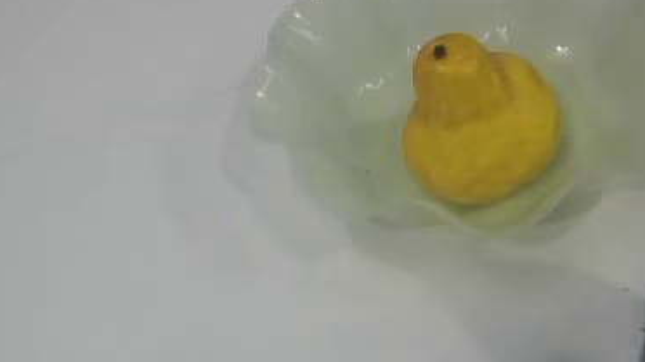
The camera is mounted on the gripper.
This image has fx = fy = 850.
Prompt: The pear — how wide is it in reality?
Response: I'd estimate 6.8 cm.

